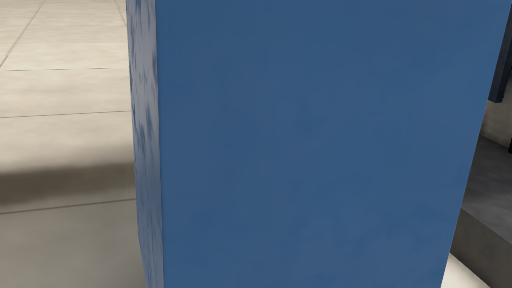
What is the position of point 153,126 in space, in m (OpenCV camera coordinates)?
(-0.063, -0.011, 0.291)

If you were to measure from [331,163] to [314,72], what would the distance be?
0.211 feet

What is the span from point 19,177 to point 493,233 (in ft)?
3.265

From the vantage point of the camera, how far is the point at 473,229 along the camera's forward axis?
0.832 m

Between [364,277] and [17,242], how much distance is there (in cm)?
72.2

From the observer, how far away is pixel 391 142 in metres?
0.318

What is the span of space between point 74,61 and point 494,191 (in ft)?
6.054

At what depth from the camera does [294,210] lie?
31.4cm

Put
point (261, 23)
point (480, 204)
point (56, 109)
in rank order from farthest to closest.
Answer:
point (56, 109)
point (480, 204)
point (261, 23)

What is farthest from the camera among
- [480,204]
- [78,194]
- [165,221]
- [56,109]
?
[56,109]

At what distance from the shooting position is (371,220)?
0.340m

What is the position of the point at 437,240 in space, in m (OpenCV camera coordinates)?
(0.143, 0.076, 0.370)

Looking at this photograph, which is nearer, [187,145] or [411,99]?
[187,145]

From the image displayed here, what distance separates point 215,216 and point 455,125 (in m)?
0.179

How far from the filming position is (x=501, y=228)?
79.6 cm

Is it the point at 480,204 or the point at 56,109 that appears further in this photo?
the point at 56,109

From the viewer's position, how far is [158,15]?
24.0 centimetres

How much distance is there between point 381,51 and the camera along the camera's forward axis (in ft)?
0.948

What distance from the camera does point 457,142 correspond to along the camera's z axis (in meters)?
0.337

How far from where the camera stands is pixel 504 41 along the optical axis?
1101 millimetres

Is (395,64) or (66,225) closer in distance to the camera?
(395,64)

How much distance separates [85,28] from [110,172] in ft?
6.957

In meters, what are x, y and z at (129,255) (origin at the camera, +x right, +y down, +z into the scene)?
(-0.226, 0.199, 0.838)
